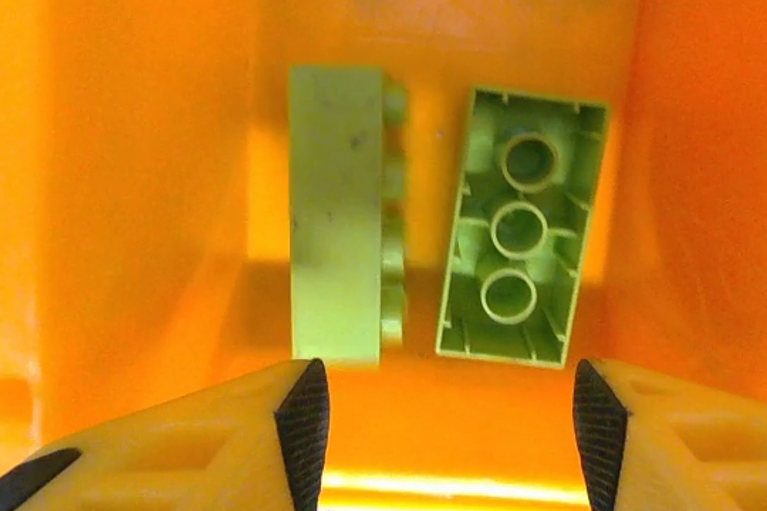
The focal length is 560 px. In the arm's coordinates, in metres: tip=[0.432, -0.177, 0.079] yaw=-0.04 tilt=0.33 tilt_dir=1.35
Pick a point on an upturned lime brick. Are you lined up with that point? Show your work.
Upturned lime brick: at (521, 227)
Where the gripper would land: (439, 302)
Gap right in the image ≈ 0.019 m
Gap up in the image ≈ 0.019 m
Image right, in the arm's axes = (cos(yaw), sin(yaw)) = (cos(-0.04), sin(-0.04)) = (0.999, -0.040)
Image up, in the arm's axes = (-sin(yaw), cos(yaw)) = (0.040, 0.999)
Move = gap right × image right + gap up × image up = 0.019 × (0.999, -0.040) + 0.019 × (0.040, 0.999) = (0.020, 0.018) m
New position = tip + move = (0.432, -0.177) + (0.020, 0.018) = (0.452, -0.159) m
Length of the move = √(0.020² + 0.018²) = 0.027 m
Lined up (within 0.02 m)? 0.027 ≥ 0.02, so no
